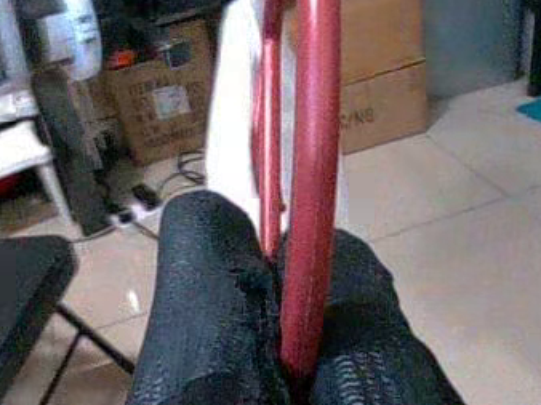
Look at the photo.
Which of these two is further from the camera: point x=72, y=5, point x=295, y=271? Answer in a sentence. Ranking point x=72, y=5 and point x=295, y=271 by depth, the farther comes out as point x=72, y=5.
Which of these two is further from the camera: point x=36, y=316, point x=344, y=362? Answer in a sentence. Ranking point x=36, y=316 and point x=344, y=362 by depth, the farther comes out as point x=36, y=316.
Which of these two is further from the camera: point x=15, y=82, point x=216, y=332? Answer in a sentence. Ranking point x=15, y=82 and point x=216, y=332 by depth, the farther comes out as point x=15, y=82.
